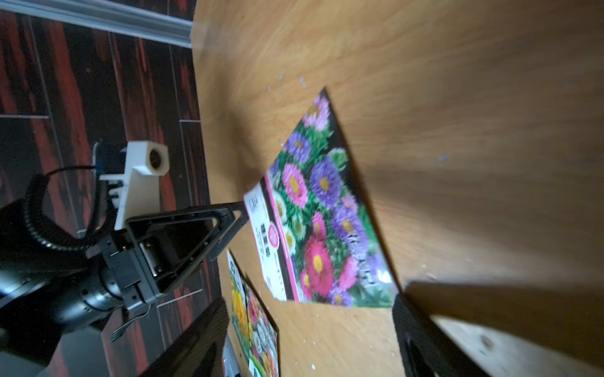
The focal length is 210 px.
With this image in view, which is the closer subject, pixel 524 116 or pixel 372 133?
pixel 524 116

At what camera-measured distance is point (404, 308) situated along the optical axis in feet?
0.28

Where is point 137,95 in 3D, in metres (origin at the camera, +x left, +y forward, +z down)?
(0.402, 0.503, -0.205)

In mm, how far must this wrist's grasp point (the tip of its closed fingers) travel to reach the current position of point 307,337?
109

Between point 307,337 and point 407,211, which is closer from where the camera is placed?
point 407,211

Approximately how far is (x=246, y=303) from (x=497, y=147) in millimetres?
364

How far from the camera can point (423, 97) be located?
0.257ft

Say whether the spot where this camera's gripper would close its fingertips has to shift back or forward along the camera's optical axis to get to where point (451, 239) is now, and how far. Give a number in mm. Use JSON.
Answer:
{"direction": "back", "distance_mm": 19}

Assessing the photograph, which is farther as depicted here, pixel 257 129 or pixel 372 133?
pixel 257 129

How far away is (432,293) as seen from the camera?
85 millimetres

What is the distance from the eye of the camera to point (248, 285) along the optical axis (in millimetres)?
323

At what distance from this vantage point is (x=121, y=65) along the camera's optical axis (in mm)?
483

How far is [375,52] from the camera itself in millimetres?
93

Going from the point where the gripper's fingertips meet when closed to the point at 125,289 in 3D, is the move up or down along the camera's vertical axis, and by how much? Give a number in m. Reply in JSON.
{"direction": "down", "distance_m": 0.032}

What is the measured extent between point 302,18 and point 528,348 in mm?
174

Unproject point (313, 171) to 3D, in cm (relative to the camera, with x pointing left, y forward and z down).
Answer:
(-0.6, 14.0, -1.0)

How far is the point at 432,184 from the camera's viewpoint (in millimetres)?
79

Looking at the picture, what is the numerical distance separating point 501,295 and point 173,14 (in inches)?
26.72

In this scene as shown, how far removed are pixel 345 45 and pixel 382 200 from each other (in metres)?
0.07

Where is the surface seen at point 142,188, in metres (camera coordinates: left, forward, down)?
(0.155, 0.200, 0.002)

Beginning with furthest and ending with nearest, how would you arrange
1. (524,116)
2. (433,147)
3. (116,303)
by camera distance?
(116,303), (433,147), (524,116)

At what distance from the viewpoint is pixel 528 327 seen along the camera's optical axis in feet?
0.20

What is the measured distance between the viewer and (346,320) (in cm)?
13.2

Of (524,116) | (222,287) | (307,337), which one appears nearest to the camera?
(524,116)

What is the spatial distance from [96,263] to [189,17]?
0.54 metres

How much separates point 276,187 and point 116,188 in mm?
147

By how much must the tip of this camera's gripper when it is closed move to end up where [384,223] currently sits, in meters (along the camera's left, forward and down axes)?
(-0.037, 0.004, -0.034)
